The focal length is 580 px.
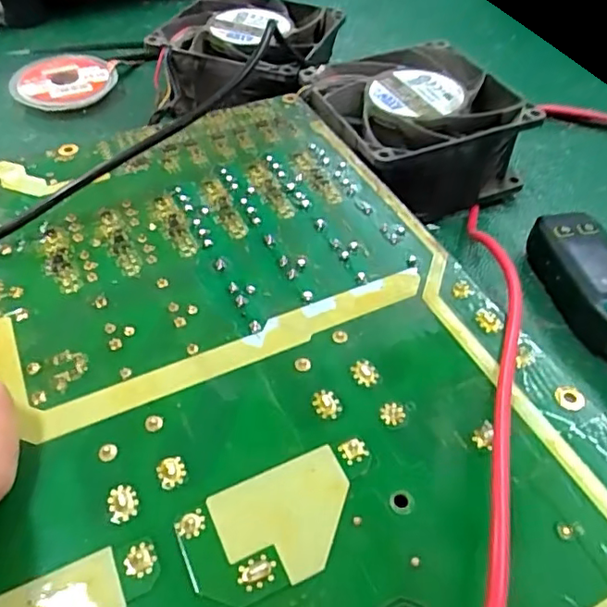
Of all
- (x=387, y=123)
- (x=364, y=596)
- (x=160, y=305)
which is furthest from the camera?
(x=387, y=123)

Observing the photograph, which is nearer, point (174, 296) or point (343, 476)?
point (343, 476)

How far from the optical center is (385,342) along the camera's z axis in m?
0.165

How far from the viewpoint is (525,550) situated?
0.128 metres

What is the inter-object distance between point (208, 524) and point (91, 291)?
3.27 inches

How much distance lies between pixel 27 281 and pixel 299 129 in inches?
4.82

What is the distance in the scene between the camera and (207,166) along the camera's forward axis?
0.721ft

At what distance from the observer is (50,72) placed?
316mm

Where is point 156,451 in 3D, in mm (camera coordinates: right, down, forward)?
(-36, 36, 143)

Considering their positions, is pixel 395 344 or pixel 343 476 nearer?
pixel 343 476

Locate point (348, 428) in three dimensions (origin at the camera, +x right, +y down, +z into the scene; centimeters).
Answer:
(1.1, 3.2, 14.7)

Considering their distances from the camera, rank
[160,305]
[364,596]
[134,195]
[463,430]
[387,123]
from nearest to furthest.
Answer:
[364,596] → [463,430] → [160,305] → [134,195] → [387,123]

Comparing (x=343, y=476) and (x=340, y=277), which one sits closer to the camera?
(x=343, y=476)

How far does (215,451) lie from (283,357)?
0.033m

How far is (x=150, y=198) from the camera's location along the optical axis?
0.678 feet

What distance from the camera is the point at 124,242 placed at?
191 mm

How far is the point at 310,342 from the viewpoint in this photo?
165 millimetres

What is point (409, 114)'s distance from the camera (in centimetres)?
24.5

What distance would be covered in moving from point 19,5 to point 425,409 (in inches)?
14.33

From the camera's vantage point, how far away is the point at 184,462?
0.459 ft

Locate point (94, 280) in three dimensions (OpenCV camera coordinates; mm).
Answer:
(-64, -7, 179)

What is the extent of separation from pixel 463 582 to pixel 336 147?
0.163 m

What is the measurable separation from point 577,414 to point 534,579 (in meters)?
0.046
